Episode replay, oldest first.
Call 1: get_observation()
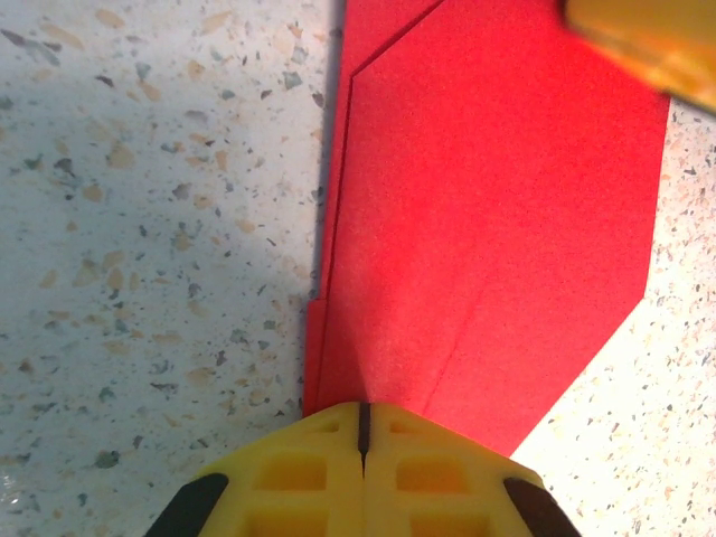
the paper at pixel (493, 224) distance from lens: 9.7 cm
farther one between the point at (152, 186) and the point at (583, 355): The point at (583, 355)
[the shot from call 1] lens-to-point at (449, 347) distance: 9.8 cm
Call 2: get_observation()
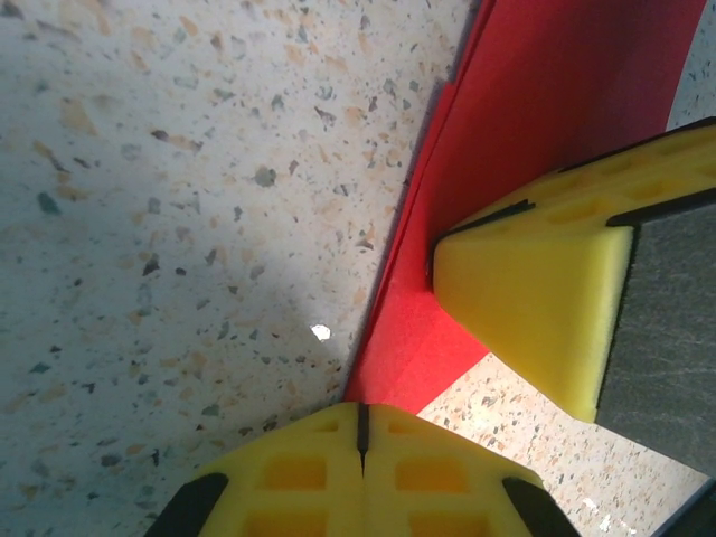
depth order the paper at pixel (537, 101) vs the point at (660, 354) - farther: The paper at pixel (537, 101)
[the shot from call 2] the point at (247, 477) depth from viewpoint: 6.3 cm
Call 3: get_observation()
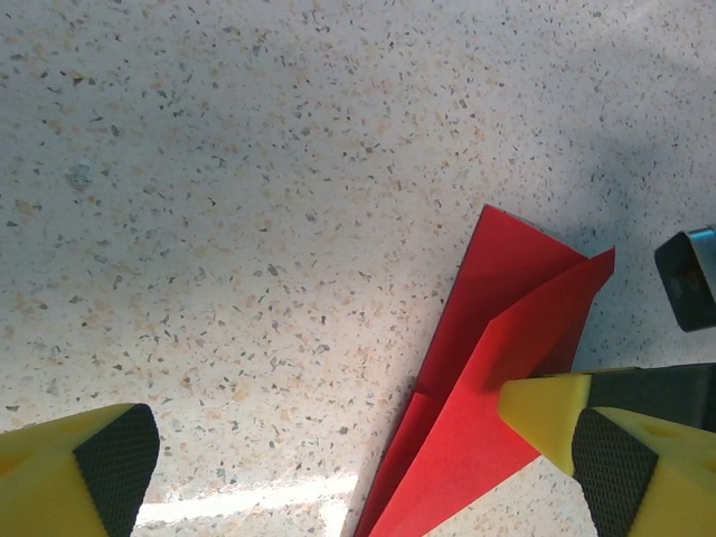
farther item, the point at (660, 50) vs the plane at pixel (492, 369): The point at (660, 50)
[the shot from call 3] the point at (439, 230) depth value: 20.6 cm
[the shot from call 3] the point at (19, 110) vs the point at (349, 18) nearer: The point at (19, 110)
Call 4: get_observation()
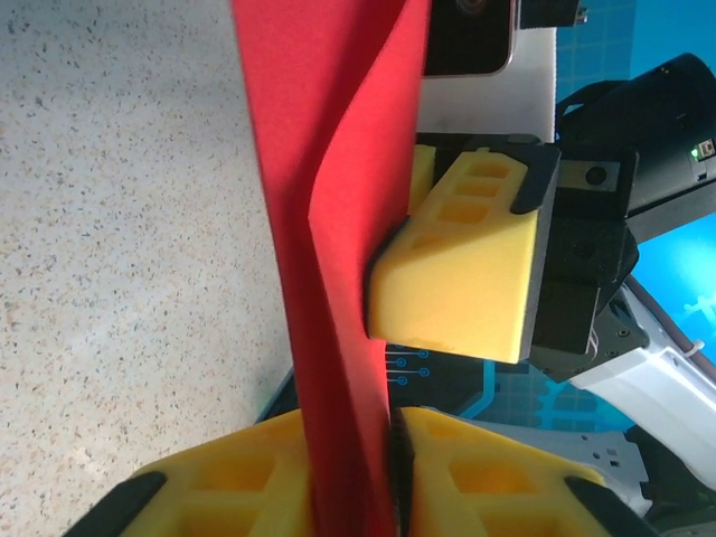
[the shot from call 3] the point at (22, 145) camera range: 13.8 cm
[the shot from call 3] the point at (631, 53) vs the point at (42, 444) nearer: The point at (42, 444)
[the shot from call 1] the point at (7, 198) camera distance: 6.3 cm
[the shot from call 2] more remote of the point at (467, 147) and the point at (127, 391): The point at (467, 147)
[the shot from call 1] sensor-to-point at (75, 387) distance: 7.1 cm
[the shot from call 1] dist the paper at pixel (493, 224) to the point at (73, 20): 8.4 cm
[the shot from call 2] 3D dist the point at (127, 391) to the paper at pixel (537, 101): 10.7 cm
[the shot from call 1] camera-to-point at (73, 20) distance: 6.2 cm
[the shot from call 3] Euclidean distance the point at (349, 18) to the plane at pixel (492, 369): 16.7 cm
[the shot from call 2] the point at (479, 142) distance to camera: 9.7 cm
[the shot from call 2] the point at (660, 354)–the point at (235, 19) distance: 8.3 cm
